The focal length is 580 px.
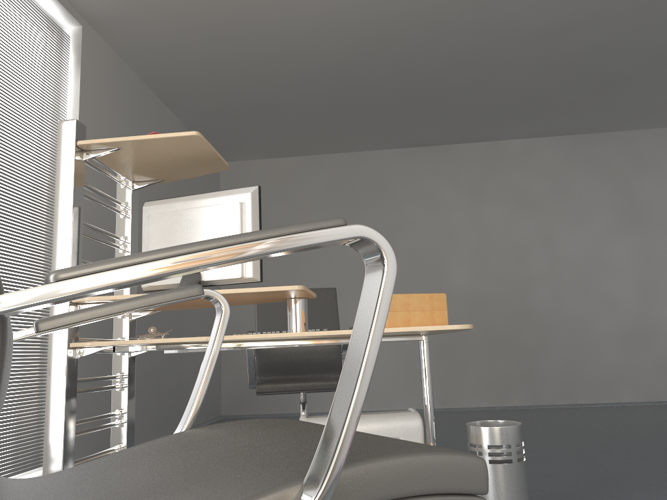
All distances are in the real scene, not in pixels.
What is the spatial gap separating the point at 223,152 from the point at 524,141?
11.3ft

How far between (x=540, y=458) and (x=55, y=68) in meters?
3.85

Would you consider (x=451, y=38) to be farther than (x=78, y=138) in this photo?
Yes

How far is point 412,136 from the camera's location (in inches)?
252

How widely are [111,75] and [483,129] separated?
3.83 meters

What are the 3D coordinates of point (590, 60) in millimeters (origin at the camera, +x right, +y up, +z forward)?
(2158, 1594, 4850)

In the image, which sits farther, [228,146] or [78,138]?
[228,146]

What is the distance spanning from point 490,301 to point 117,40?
446cm

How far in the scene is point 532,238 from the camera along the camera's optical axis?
6.42 meters

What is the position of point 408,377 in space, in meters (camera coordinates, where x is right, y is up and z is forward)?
(0.81, -1.39, 6.31)

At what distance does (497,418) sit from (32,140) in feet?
14.5

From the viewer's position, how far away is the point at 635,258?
6.26 meters

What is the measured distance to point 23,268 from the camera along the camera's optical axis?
327cm

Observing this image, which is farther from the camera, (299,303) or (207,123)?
(207,123)

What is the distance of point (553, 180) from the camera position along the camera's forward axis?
256 inches

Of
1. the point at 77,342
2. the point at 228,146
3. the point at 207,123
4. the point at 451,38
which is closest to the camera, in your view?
the point at 77,342

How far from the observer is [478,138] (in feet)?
21.5

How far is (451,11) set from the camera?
13.3ft

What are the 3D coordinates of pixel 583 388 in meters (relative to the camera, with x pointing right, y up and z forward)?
(2.64, -1.47, 6.09)

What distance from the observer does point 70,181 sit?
6.99ft

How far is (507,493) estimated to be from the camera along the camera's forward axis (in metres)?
2.06

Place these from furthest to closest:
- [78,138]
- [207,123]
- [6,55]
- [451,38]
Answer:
[207,123], [451,38], [6,55], [78,138]

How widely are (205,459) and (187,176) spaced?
200cm
